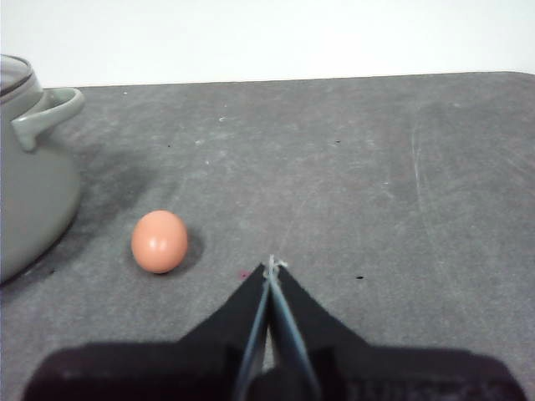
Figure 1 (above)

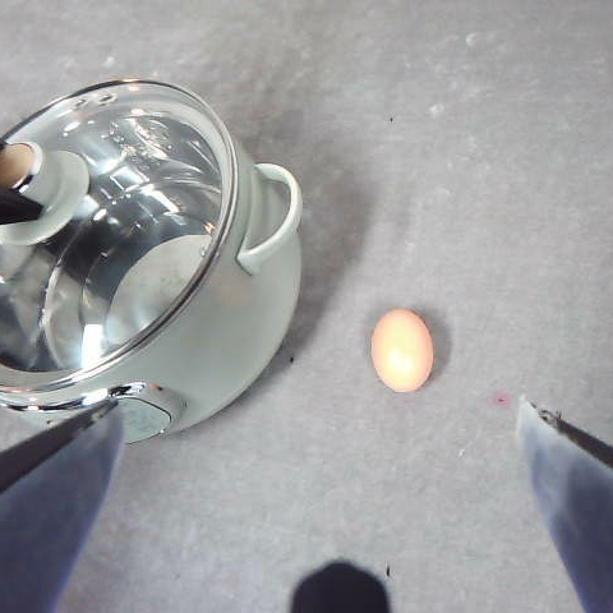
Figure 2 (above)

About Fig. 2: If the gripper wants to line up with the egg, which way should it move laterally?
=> Right
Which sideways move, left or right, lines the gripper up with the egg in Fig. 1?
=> Left
